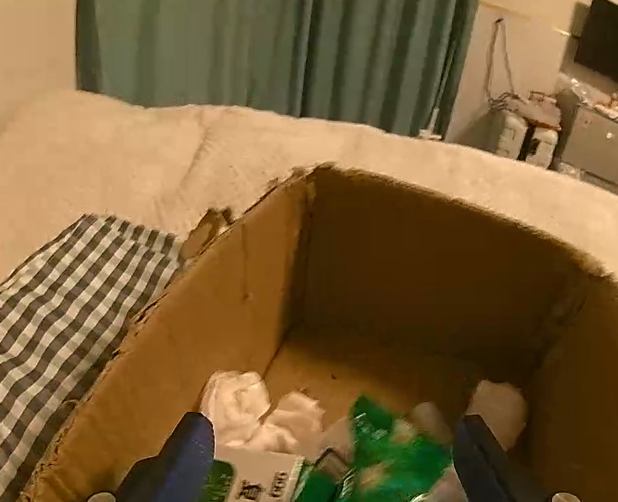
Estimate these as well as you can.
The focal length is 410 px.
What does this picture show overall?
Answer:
An open box with torn edges holds crumpled white items and some green packaging, with a bed-like surface, a checked cloth and curtains around it.
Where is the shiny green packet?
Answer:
The shiny green packet is inside the open cardboard box.
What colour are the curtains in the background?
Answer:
Dull green or teal
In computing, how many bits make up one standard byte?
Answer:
Eight bits
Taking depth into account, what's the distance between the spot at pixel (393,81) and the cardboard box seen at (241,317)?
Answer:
~2.113 m.
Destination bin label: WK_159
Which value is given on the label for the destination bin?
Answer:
The destination bin's label is WK_159.
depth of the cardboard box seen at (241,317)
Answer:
~0.222 m.
